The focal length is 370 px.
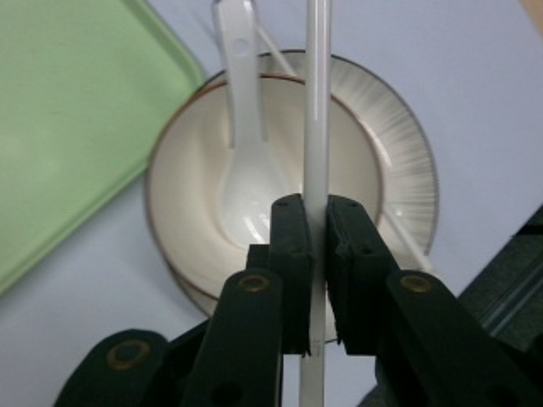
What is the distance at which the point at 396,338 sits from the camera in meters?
0.065

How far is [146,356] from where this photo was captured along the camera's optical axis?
0.056 meters

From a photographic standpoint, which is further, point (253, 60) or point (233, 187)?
point (233, 187)

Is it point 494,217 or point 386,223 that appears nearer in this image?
point 386,223

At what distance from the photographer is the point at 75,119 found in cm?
22.5

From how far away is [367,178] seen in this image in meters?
0.192

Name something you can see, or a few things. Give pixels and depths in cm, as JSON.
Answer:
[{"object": "tray", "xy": [27, 128], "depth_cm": 22.0}, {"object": "bowl", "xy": [187, 189], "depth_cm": 20.4}, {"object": "chopstick", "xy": [314, 102], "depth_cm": 9.0}, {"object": "spoon", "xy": [243, 161], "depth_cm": 20.0}]

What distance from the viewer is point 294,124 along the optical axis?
8.17 inches

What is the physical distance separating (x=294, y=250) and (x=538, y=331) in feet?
4.386

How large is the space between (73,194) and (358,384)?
23.3 centimetres

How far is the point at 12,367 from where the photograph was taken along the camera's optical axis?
224 millimetres

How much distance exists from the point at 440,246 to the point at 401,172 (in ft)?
0.242

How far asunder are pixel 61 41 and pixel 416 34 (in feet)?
0.790

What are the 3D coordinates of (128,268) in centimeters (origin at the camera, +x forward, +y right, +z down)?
(23.5, -9.0, 4.1)

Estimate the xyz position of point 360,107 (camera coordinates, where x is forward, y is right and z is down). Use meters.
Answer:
(0.243, 0.059, -0.064)

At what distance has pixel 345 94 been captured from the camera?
0.240 m

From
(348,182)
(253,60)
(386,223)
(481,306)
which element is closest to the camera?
(253,60)

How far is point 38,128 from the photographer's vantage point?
221 millimetres
